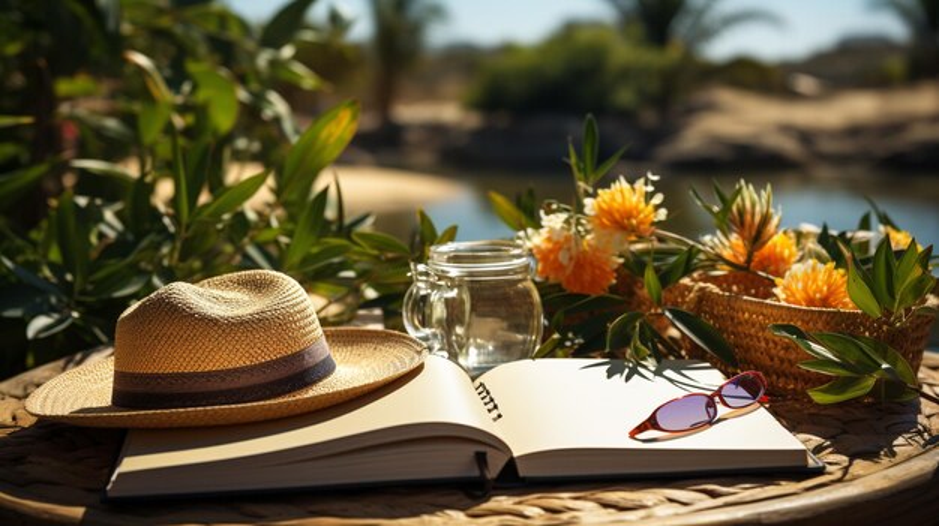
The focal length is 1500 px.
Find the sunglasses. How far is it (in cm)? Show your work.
Location: (705, 405)
Endpoints: (630, 433), (765, 382)
Span in pixels = √((765 - 630)² + (433 - 382)²) = 144 px
Real span ≈ 11.3 cm
Depth = focal length · real span / span in pixels = 1500 · 11.3 / 144 = 117.7 cm
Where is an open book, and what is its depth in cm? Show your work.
Location: (461, 435)
Endpoints: (119, 459), (785, 429)
Span in pixels = √((785 - 119)² + (459 - 429)²) = 667 px
Real span ≈ 49.6 cm
Depth = focal length · real span / span in pixels = 1500 · 49.6 / 667 = 111.5 cm
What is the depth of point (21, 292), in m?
1.63
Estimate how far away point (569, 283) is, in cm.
144.3
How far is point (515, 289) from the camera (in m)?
1.37
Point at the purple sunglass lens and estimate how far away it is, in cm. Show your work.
Location: (686, 412)
Endpoints: (656, 420), (716, 406)
Span in pixels = √((716 - 656)² + (420 - 406)²) = 62 px
Real span ≈ 4.8 cm
Depth = focal length · real span / span in pixels = 1500 · 4.8 / 62 = 116.1 cm
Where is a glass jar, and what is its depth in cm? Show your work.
Location: (476, 303)
Endpoints: (414, 280), (540, 328)
Span in pixels = √((540 - 414)² + (328 - 280)²) = 135 px
Real span ≈ 12.2 cm
Depth = focal length · real span / span in pixels = 1500 · 12.2 / 135 = 135.6 cm
